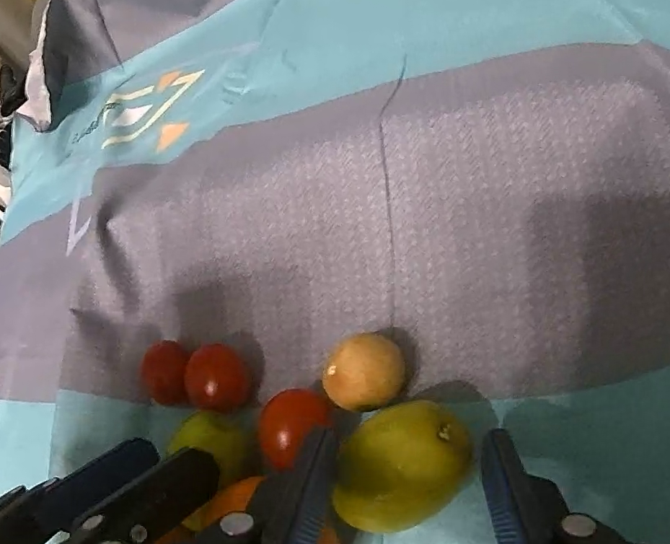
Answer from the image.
Distance (point (566, 248), point (260, 281)) (cm): 12.0
Distance (point (102, 136), point (550, 319)) (cm): 39.5
Distance (point (253, 246), point (363, 483)) (cm): 11.2
point (550, 319) distance from viewpoint (cm): 12.9
